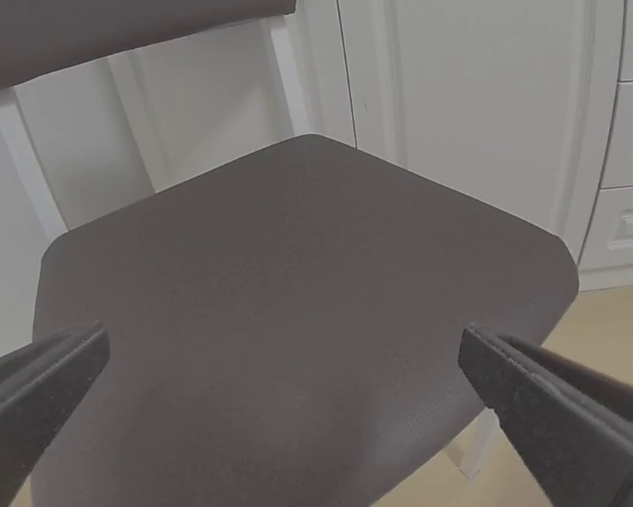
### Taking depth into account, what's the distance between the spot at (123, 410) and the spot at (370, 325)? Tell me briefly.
Approximately 158 mm.

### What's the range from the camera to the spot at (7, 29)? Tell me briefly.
About 256 mm.

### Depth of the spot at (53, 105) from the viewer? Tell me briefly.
656 mm.

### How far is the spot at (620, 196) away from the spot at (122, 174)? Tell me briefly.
That's roughly 1064 mm.

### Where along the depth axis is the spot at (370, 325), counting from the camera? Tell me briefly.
The depth is 253 mm.

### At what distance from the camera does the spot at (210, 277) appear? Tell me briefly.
Close to 303 mm.

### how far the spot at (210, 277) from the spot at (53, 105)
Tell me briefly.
~655 mm

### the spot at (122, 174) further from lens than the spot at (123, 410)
Yes.

